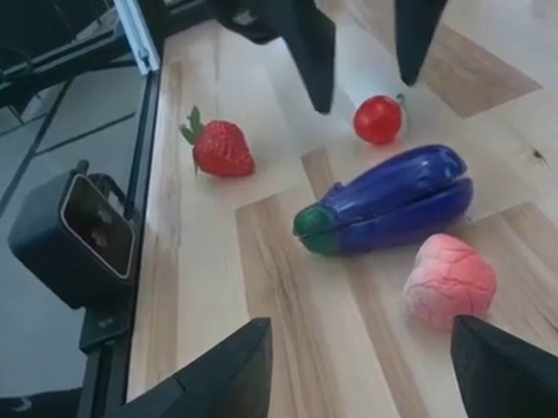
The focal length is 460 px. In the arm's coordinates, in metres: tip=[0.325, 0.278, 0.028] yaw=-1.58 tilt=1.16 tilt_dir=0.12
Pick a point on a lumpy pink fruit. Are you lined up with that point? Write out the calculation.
Lumpy pink fruit: at (451, 282)
Going straight down, the gripper lands at: (397, 416)
Offset right in the image ≈ 0.025 m
Offset up in the image ≈ 0.031 m
Image right, in the arm's axes = (cos(yaw), sin(yaw)) = (cos(-1.58), sin(-1.58)) = (-0.009, -1.000)
Image up, in the arm's axes = (-sin(yaw), cos(yaw)) = (1.000, -0.009)
Move = offset right * image right + offset up * image up = 0.025 * (-0.009, -1.000) + 0.031 * (1.000, -0.009) = (0.031, -0.025) m
Target = tip + move = (0.325, 0.278) + (0.031, -0.025) = (0.356, 0.253) m
Length of the move = sqrt(0.031^2 + (-0.025)^2) = 0.040 m
Lined up (within 0.02 m)? 0.040 >= 0.02, so no
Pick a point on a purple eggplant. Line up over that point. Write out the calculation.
Purple eggplant: at (398, 204)
Going straight down, the gripper lands at: (397, 416)
Offset right in the image ≈ 0.012 m
Offset up in the image ≈ 0.074 m
Image right, in the arm's axes = (cos(yaw), sin(yaw)) = (cos(-1.58), sin(-1.58)) = (-0.009, -1.000)
Image up, in the arm's axes = (-sin(yaw), cos(yaw)) = (1.000, -0.009)
Move = offset right * image right + offset up * image up = 0.012 * (-0.009, -1.000) + 0.074 * (1.000, -0.009) = (0.074, -0.013) m
Target = tip + move = (0.325, 0.278) + (0.074, -0.013) = (0.399, 0.265) m
Length of the move = sqrt(0.074^2 + (-0.013)^2) = 0.075 m
Lined up before moving (within 0.02 m)? 0.075 >= 0.02, so no
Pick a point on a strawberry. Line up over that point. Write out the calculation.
Strawberry: at (223, 158)
Going straight down, the gripper lands at: (397, 416)
Offset right in the image ≈ -0.078 m
Offset up in the image ≈ 0.157 m
Image right, in the arm's axes = (cos(yaw), sin(yaw)) = (cos(-1.58), sin(-1.58)) = (-0.009, -1.000)
Image up, in the arm's axes = (-sin(yaw), cos(yaw)) = (1.000, -0.009)
Move = offset right * image right + offset up * image up = -0.078 * (-0.009, -1.000) + 0.157 * (1.000, -0.009) = (0.158, 0.077) m
Target = tip + move = (0.325, 0.278) + (0.158, 0.077) = (0.483, 0.355) m
Length of the move = sqrt(0.158^2 + 0.077^2) = 0.176 m
Lined up before moving (within 0.02 m)? 0.176 >= 0.02, so no
